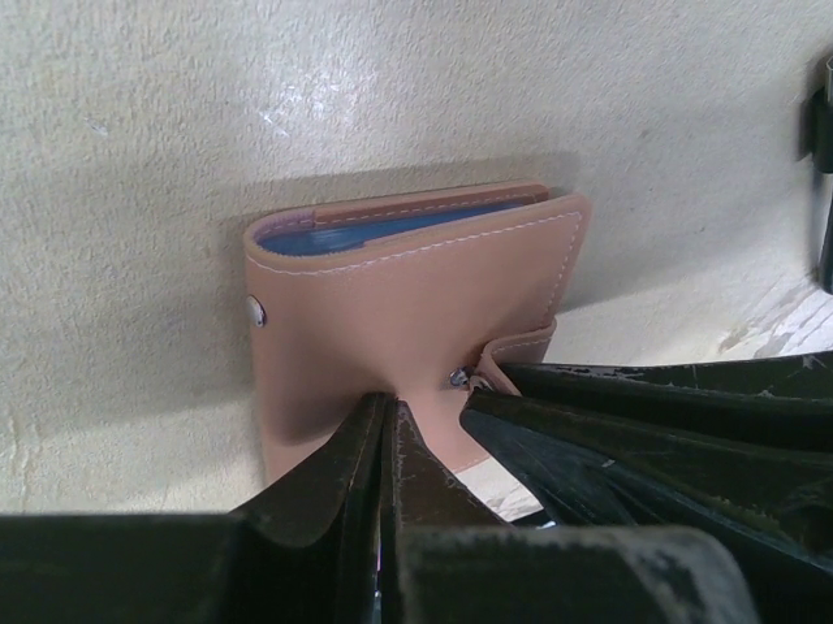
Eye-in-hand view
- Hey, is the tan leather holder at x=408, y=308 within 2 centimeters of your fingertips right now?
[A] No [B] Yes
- [A]
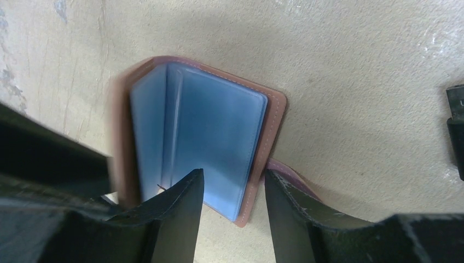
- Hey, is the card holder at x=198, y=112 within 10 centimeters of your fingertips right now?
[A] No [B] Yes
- [B]
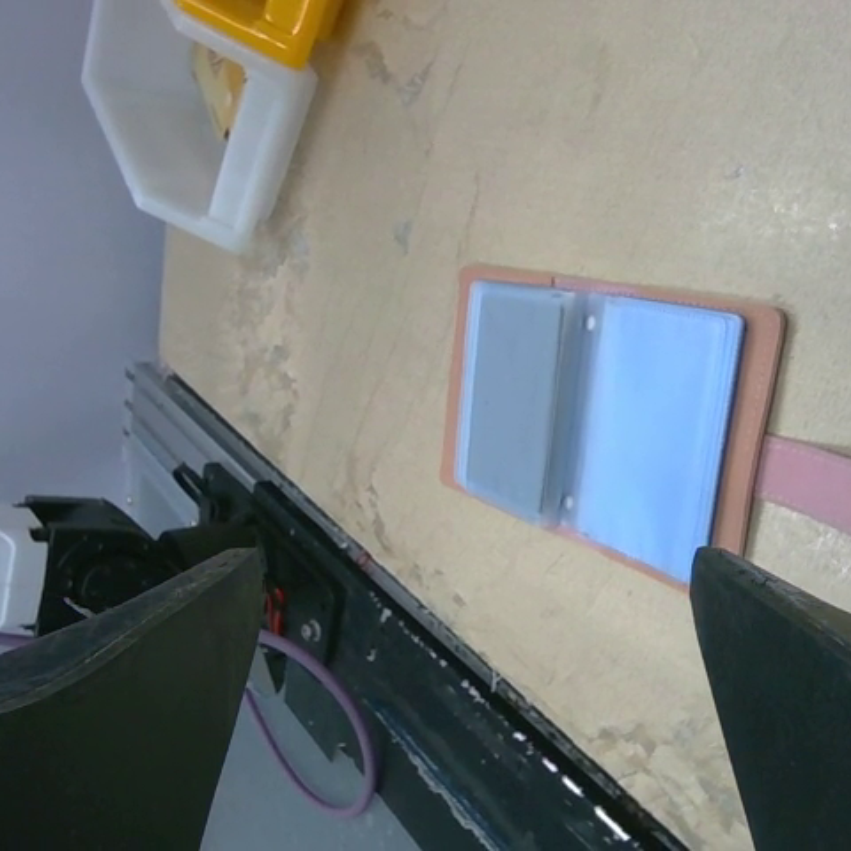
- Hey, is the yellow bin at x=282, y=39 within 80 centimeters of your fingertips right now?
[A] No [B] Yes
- [B]
